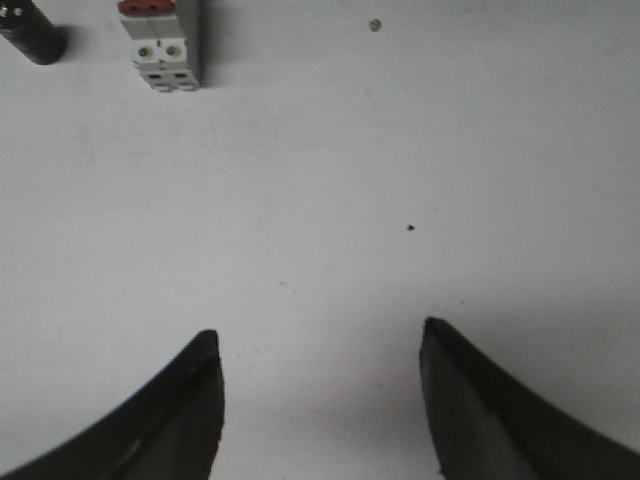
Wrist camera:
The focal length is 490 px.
measured distance the point at <141, 323> to the breaker near <161, 42> (m): 0.187
range to the breaker near <161, 42> (m): 0.324
the can near <30, 30> distance from lens (m): 0.331
the point at <141, 323> distance from lens (m): 0.335
dist the point at <228, 316> to the can near <30, 30> (m): 0.233
the point at <228, 316> depth from viewpoint (m): 0.336
viewer distance to the point at <448, 243> (m): 0.346
the point at <227, 46>–the point at <193, 369> distance (m): 0.326
